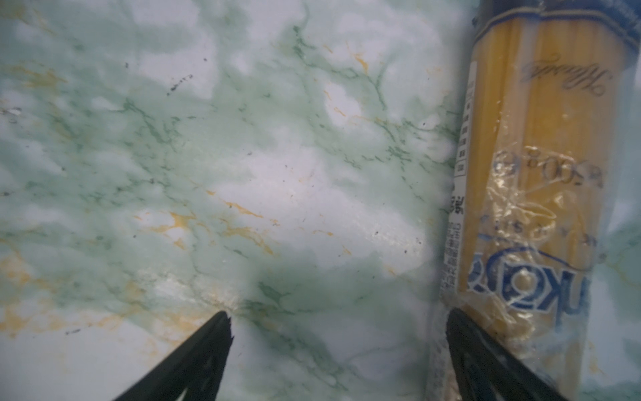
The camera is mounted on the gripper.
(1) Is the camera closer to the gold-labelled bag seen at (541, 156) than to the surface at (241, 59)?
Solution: yes
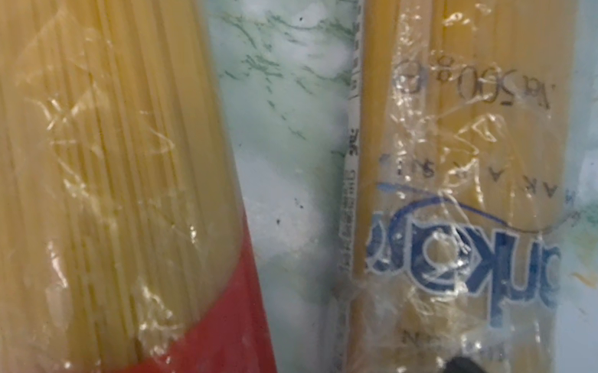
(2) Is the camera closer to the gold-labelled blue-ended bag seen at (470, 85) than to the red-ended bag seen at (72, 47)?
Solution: no
